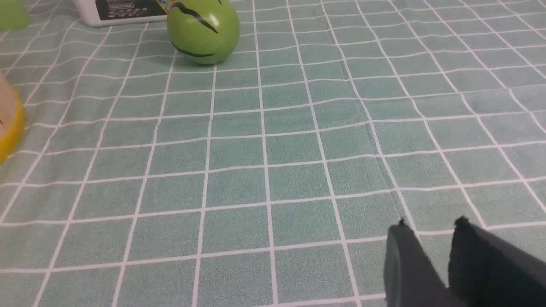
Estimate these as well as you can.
Nearer to camera: pixel 192,56, or pixel 239,192? Pixel 239,192.
Pixel 151,216 or pixel 112,129, farther from camera? Pixel 112,129.
For this image, determine the depth of pixel 169,211. 28.2 centimetres.
Compared with pixel 378,35, is pixel 53,136 farther from the camera? Yes or no? No.
